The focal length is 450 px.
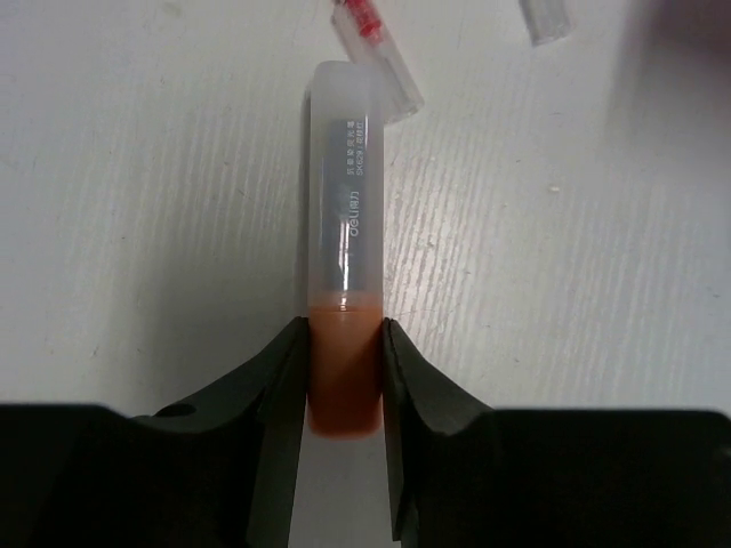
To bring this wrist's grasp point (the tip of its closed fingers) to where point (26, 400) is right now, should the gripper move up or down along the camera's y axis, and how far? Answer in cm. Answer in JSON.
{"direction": "down", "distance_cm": 2.5}

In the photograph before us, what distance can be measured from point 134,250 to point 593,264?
0.167 meters

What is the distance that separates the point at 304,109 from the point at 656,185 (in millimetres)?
135

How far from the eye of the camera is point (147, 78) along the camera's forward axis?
0.155m

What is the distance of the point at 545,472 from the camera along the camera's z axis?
0.100 feet

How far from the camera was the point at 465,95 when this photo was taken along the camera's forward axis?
0.163 meters

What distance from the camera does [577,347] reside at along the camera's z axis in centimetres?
16.7

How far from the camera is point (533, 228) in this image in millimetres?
165

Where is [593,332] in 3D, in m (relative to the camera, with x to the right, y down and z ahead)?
(0.086, 0.020, 0.167)

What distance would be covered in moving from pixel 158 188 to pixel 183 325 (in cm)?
4.9

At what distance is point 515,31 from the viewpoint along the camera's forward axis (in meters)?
0.164

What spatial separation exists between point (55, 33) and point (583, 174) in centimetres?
19.5

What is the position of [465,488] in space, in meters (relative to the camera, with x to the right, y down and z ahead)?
(0.009, 0.019, 0.041)

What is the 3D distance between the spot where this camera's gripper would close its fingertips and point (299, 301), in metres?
0.022

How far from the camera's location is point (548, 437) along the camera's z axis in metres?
0.032

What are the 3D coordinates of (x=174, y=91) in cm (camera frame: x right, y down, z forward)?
(-6.7, -6.6, 15.6)

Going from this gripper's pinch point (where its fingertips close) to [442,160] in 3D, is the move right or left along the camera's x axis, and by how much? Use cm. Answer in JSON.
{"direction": "right", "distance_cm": 3.4}

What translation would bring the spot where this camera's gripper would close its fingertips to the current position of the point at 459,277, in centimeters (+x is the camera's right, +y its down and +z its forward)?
(4.0, -1.8, 1.4)

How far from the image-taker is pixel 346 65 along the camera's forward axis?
0.475ft

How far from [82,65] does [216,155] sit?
2.18 inches

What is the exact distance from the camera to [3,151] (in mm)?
153

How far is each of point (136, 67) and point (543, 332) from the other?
0.572 ft
